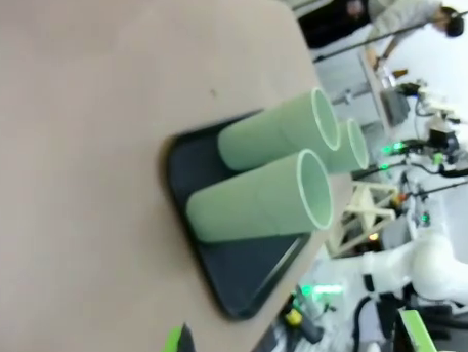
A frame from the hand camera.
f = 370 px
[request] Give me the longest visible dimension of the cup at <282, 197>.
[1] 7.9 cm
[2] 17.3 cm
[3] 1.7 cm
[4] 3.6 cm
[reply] 2
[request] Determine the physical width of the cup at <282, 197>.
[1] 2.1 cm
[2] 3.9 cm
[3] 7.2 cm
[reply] 3
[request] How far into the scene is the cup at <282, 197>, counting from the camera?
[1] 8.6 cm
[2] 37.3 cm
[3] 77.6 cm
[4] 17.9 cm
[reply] 2
